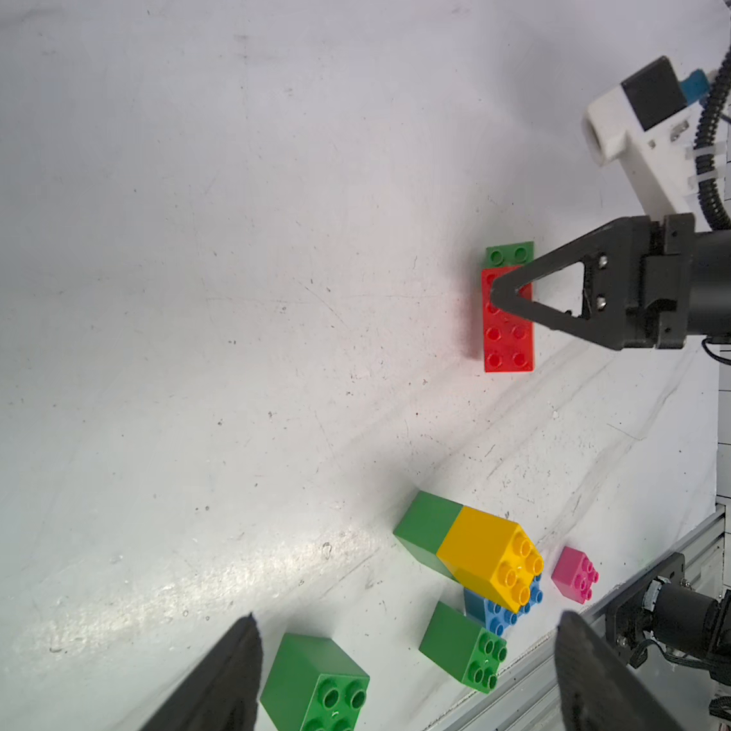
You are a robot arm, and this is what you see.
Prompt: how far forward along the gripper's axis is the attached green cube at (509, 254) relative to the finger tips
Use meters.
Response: Around 0.243 meters forward.

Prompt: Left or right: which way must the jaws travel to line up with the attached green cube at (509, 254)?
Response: From what I can see, right.

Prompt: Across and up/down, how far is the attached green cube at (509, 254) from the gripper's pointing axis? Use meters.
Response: It's 0.082 meters to the right and 0.030 meters up in the gripper's frame.

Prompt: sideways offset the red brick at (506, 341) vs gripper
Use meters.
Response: 0.079 meters to the right or so.

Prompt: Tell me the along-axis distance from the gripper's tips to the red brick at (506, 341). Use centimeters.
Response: About 21.2 centimeters.

